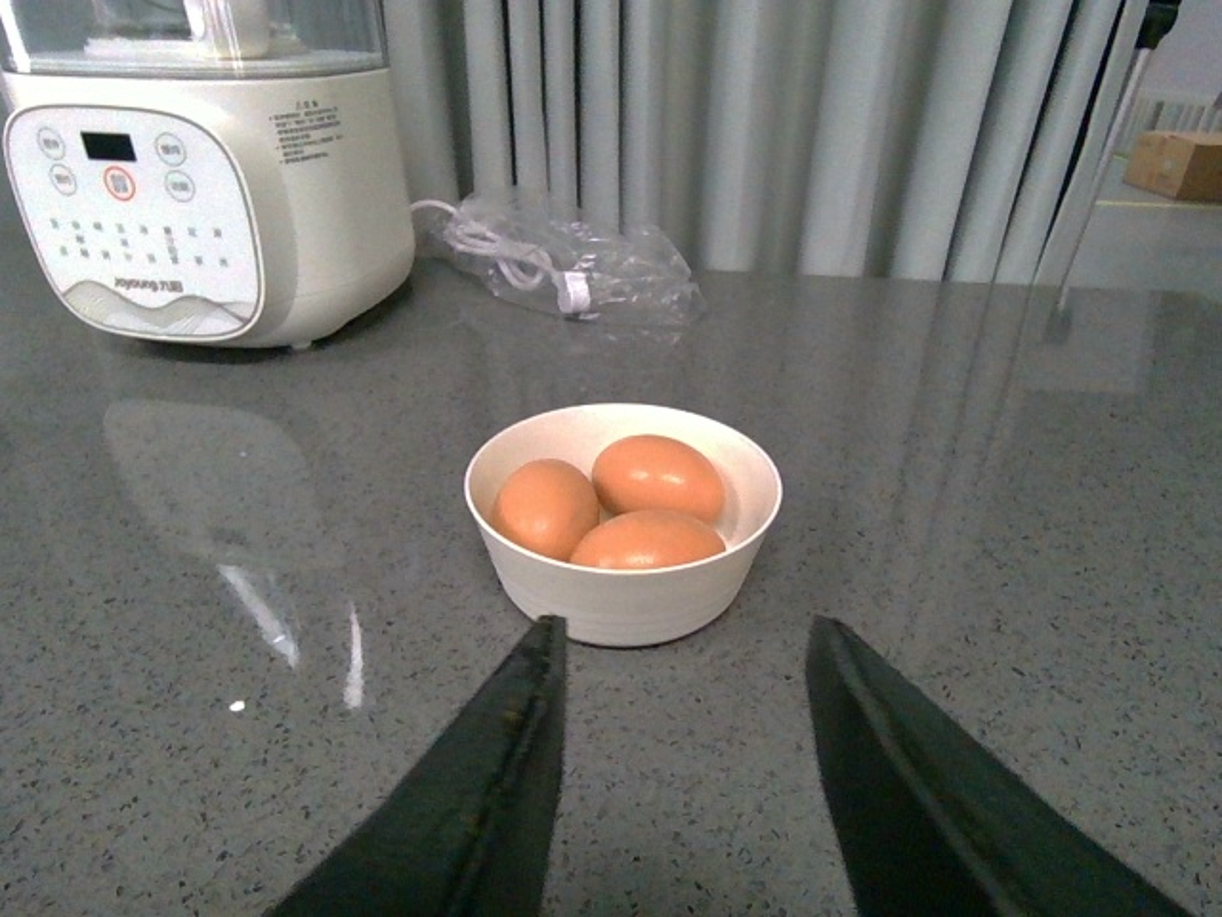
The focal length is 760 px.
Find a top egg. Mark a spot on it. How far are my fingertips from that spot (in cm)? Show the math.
Where the fingertips would meet: at (672, 638), depth ≈ 10.0 cm
Top egg: at (642, 472), depth ≈ 30.7 cm
Forward = object depth - fingertip depth = 30.7 - 10.0 = 20.7 cm
Right of the fingertips ≈ 0.4 cm
Down from the fingertips ≈ -2.1 cm
Total distance = sqrt(forward^2 + right^2 + down^2) = sqrt(20.7^2 + 0.4^2 + (-2.1)^2) = 20.8 cm
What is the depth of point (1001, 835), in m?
0.063
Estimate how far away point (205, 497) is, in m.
0.357
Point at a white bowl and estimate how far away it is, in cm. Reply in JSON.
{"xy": [613, 606], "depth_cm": 25.0}
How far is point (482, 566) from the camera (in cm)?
31.5
